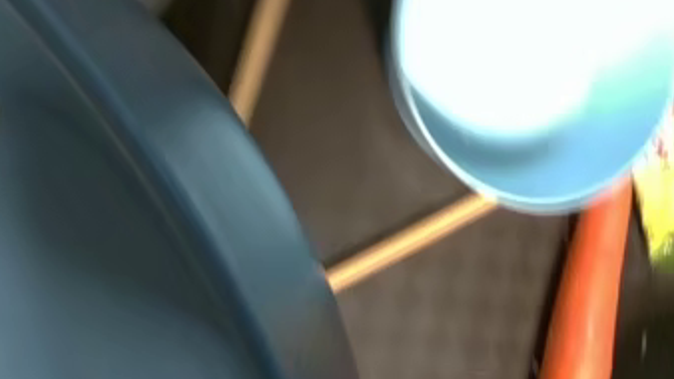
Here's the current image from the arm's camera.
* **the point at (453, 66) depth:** 272 millimeters.
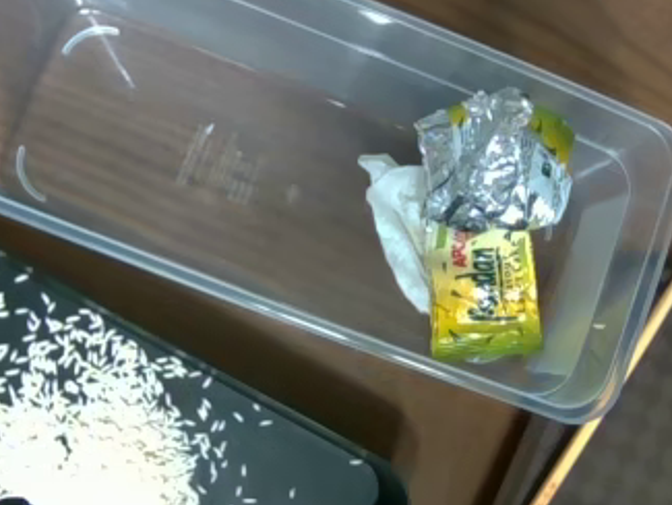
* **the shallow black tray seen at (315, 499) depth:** 340 millimeters.
